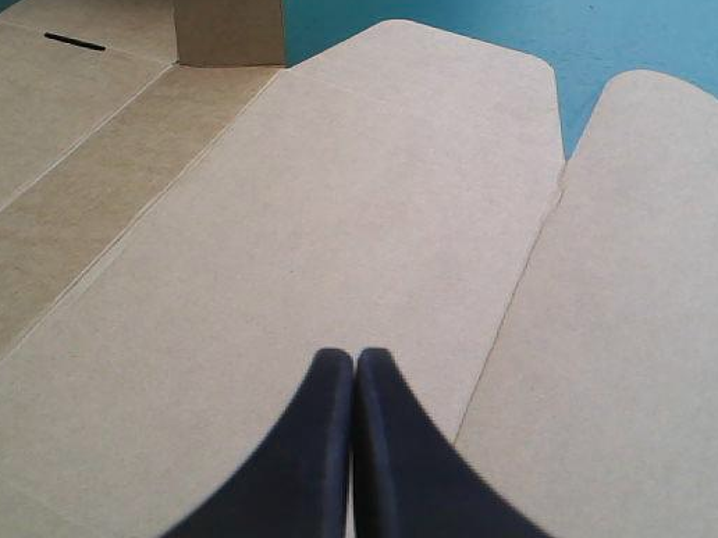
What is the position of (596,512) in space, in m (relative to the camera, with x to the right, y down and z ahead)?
(0.086, 0.088, 0.260)

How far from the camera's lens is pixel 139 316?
32.7 centimetres

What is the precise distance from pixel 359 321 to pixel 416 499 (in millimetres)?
243

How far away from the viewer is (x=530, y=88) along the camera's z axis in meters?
0.43

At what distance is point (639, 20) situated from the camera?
1.578 ft

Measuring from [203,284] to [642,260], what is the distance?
0.699 feet

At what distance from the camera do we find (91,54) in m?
0.49

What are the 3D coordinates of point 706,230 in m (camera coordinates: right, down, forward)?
(0.172, -0.020, 0.348)

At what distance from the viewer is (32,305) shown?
1.101 ft

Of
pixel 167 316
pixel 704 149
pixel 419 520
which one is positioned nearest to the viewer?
pixel 419 520

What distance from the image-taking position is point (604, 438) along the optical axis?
0.915 feet

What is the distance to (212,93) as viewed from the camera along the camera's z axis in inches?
17.60

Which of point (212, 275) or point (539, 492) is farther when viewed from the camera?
point (212, 275)

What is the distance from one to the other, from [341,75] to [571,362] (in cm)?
25.1

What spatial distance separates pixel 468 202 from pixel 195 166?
16.0 cm

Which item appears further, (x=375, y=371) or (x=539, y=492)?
(x=539, y=492)

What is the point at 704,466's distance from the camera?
0.885ft

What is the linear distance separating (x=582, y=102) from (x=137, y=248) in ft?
0.91

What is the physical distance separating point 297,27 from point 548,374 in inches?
12.95

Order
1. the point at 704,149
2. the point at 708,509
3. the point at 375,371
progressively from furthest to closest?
the point at 704,149, the point at 708,509, the point at 375,371

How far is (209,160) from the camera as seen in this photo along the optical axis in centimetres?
40.2

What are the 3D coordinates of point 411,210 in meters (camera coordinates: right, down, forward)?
(0.028, -0.031, 0.366)
